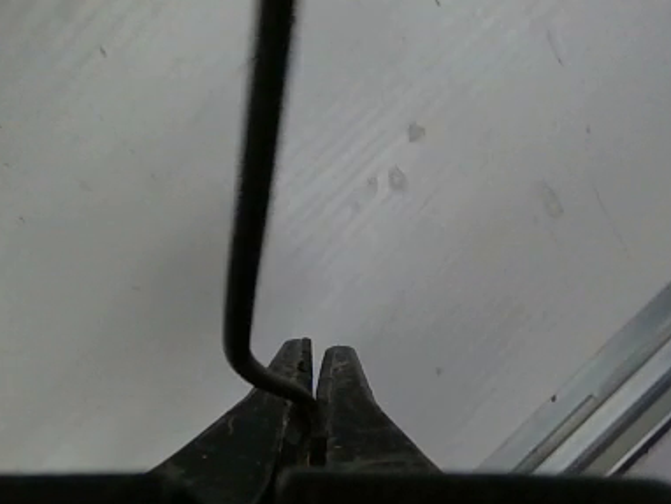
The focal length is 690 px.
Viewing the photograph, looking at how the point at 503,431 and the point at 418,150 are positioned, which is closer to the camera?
the point at 418,150

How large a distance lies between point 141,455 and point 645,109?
0.197 meters

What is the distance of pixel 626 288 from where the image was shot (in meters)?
0.238

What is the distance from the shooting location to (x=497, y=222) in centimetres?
22.2

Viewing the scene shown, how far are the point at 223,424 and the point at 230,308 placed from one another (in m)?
0.114

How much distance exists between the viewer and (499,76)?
20.9 centimetres

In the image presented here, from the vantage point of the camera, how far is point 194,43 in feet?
0.628

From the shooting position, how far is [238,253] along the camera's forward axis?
20.8 centimetres

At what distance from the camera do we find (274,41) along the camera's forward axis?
0.638ft

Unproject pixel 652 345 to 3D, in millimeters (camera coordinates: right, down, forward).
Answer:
(117, 34, 249)

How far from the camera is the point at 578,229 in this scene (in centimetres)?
22.8

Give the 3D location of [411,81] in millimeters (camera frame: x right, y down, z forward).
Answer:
(23, -50, 205)

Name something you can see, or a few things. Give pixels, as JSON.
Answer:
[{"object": "cord", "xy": [259, 171]}]

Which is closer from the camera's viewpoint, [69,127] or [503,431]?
[69,127]

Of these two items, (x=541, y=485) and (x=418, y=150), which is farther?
(x=418, y=150)

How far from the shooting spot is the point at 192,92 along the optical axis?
0.195 m

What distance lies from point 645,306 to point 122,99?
18.7 cm
